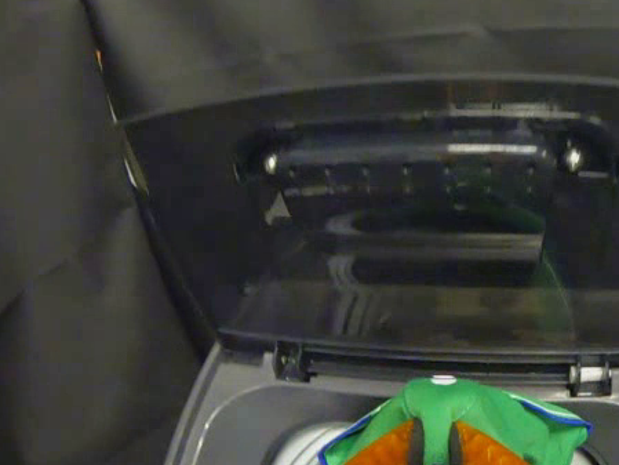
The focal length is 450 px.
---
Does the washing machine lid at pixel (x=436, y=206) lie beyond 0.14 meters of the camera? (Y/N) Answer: Y
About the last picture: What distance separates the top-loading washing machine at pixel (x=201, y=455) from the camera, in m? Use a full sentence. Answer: By my estimate, the top-loading washing machine at pixel (x=201, y=455) is 0.285 meters from the camera.
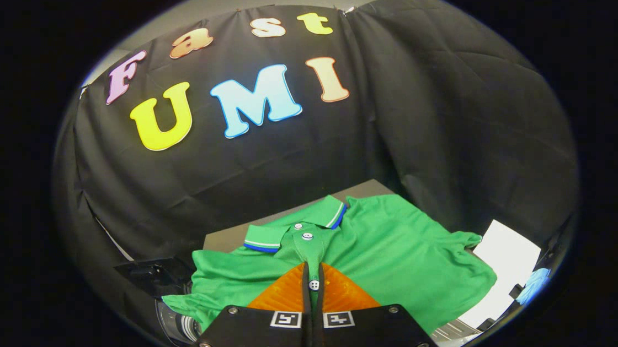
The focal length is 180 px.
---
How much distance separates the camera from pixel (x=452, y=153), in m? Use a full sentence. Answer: The estimated depth of pixel (x=452, y=153) from the camera is 0.626 meters.
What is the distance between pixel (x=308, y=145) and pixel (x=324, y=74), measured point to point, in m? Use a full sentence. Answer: A straight line from pixel (x=308, y=145) to pixel (x=324, y=74) would be 0.406 meters long.
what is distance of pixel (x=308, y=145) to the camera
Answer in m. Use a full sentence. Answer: The z-distance from the camera to pixel (x=308, y=145) is 0.820 meters.
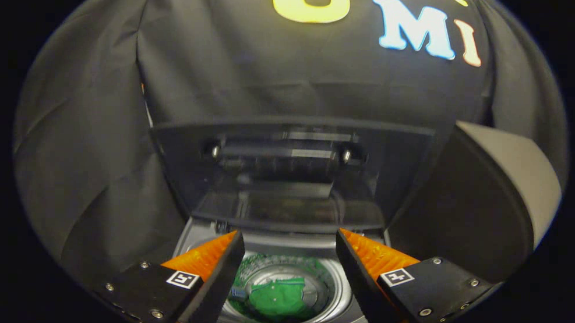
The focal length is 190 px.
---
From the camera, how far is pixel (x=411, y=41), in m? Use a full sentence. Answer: Pixel (x=411, y=41) lies at roughly 0.460 meters from the camera.
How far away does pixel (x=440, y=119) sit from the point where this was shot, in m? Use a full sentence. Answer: The range from the camera to pixel (x=440, y=119) is 0.625 meters.
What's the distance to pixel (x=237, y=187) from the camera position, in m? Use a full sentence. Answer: The distance between the camera and pixel (x=237, y=187) comes out to 0.243 meters.
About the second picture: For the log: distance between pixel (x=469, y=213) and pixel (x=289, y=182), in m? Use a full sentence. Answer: Going straight from pixel (x=469, y=213) to pixel (x=289, y=182) covers 0.944 meters.
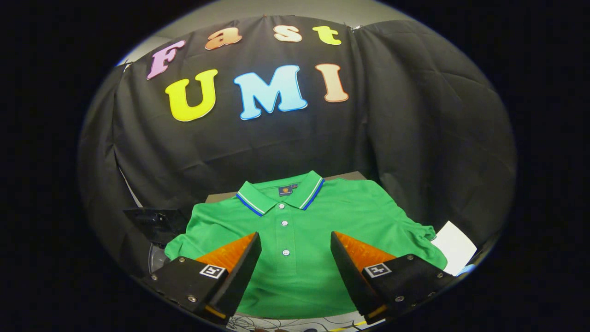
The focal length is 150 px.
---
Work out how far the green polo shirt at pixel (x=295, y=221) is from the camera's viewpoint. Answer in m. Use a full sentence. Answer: The range from the camera to the green polo shirt at pixel (x=295, y=221) is 0.226 meters.
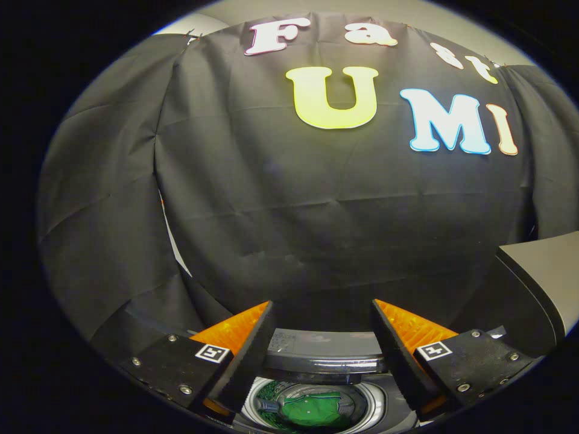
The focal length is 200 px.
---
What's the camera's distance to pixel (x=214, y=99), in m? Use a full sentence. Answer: Along the camera's viewing axis, pixel (x=214, y=99) is 0.510 meters out.
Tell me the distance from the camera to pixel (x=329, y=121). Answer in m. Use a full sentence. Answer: In camera coordinates, pixel (x=329, y=121) has a depth of 0.556 meters.
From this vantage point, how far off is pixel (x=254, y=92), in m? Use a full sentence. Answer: Relative to the camera, pixel (x=254, y=92) sits at a depth of 0.520 meters.
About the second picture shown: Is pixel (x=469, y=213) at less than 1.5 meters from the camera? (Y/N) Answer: Y
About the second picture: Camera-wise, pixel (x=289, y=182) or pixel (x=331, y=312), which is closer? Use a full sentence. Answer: Of pixel (x=289, y=182) and pixel (x=331, y=312), the shallower in depth is pixel (x=331, y=312).
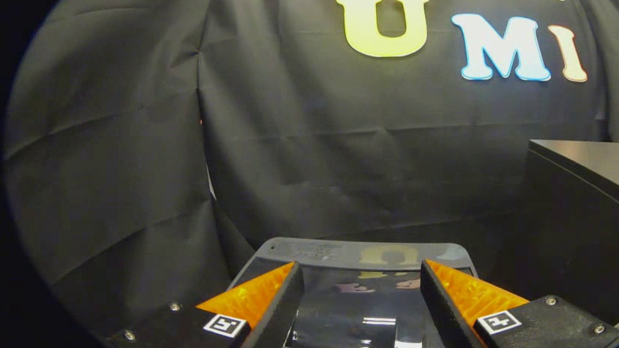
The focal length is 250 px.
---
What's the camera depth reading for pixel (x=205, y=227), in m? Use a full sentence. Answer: In camera coordinates, pixel (x=205, y=227) has a depth of 0.713 meters.
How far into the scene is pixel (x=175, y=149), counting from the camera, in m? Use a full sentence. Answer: The distance between the camera and pixel (x=175, y=149) comes out to 0.647 meters.
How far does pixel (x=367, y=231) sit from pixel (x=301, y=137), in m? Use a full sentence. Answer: Measured point to point, pixel (x=301, y=137) and pixel (x=367, y=231) are 0.433 meters apart.
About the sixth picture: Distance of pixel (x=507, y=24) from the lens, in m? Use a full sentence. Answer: The depth of pixel (x=507, y=24) is 0.498 meters.
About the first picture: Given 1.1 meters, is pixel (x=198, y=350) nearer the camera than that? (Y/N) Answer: Y
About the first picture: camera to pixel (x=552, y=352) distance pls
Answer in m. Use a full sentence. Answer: Measured from the camera, pixel (x=552, y=352) is 0.242 meters away.
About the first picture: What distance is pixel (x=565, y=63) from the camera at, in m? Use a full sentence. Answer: Relative to the camera, pixel (x=565, y=63) sits at a depth of 0.556 meters.
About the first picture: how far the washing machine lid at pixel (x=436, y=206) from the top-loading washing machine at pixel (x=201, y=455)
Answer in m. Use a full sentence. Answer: The actual distance between the washing machine lid at pixel (x=436, y=206) and the top-loading washing machine at pixel (x=201, y=455) is close to 0.256 meters.
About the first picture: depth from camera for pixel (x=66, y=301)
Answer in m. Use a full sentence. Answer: Seen from the camera, pixel (x=66, y=301) lies at a depth of 0.619 meters.
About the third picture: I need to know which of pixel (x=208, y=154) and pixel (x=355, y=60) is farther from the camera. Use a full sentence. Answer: Of pixel (x=208, y=154) and pixel (x=355, y=60), the camera is farther from pixel (x=355, y=60).
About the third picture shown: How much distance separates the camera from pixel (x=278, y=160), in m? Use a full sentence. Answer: Pixel (x=278, y=160) sits 0.208 meters from the camera.
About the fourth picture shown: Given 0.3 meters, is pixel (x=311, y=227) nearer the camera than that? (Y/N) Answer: Y
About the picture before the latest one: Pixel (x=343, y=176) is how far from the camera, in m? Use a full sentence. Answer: The camera is separated from pixel (x=343, y=176) by 0.596 meters.
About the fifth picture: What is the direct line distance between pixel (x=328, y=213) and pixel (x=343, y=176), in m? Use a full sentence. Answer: The straight-line distance between pixel (x=328, y=213) and pixel (x=343, y=176) is 0.144 meters.
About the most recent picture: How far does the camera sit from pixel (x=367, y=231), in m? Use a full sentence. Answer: By my estimate, pixel (x=367, y=231) is 0.837 meters from the camera.
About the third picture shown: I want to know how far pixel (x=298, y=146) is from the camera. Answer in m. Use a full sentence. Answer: In camera coordinates, pixel (x=298, y=146) has a depth of 0.193 meters.
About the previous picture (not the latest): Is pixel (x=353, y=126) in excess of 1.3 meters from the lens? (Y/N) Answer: N
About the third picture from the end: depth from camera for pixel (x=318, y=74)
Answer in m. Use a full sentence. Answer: Looking through the camera, pixel (x=318, y=74) is about 0.659 meters away.
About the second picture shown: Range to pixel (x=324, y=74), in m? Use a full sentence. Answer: Pixel (x=324, y=74) lies at roughly 0.732 meters from the camera.
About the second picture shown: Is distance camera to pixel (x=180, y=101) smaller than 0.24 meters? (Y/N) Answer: N
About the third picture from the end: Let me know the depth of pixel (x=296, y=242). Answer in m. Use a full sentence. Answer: The camera sees pixel (x=296, y=242) at a depth of 0.188 meters.
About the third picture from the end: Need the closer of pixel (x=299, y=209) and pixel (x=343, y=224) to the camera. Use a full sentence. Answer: Weighing pixel (x=299, y=209) against pixel (x=343, y=224) for camera distance, the nearer is pixel (x=343, y=224).
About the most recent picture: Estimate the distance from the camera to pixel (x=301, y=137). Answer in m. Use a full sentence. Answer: Seen from the camera, pixel (x=301, y=137) lies at a depth of 0.754 meters.
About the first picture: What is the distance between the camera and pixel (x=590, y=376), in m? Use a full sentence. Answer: By my estimate, pixel (x=590, y=376) is 0.232 meters from the camera.
